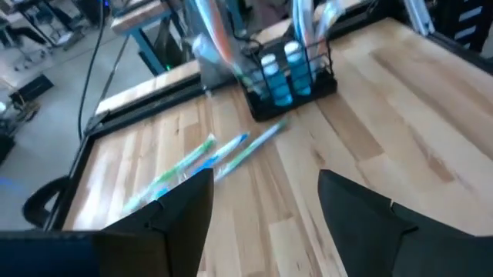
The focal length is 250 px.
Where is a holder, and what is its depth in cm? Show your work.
Pixel: (264, 110)
Edges: (243, 89), (330, 53)
Apparent size = √((330 - 243)² + (89 - 53)²) = 94 px
True size ≈ 15.8 cm
Distance from the camera = focal length · true size / apparent size = 250 · 15.8 / 94 = 42.0 cm
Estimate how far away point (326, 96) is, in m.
0.427
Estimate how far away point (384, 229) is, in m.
0.064
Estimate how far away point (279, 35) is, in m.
0.615
